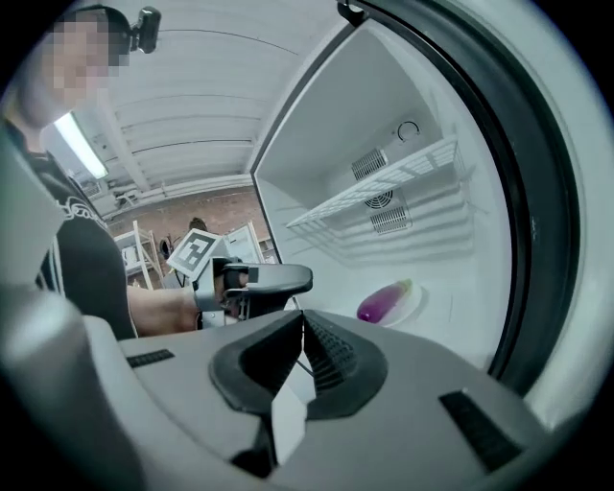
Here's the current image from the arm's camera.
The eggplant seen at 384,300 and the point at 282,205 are 33 centimetres apart.
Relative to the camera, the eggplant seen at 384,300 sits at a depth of 25 centimetres.
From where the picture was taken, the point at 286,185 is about 39 centimetres away.
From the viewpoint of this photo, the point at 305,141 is 27 centimetres away.
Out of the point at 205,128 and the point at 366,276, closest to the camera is the point at 366,276.
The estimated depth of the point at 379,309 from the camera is 24 centimetres.
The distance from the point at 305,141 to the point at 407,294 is 41 centimetres.
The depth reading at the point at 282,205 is 38 centimetres.
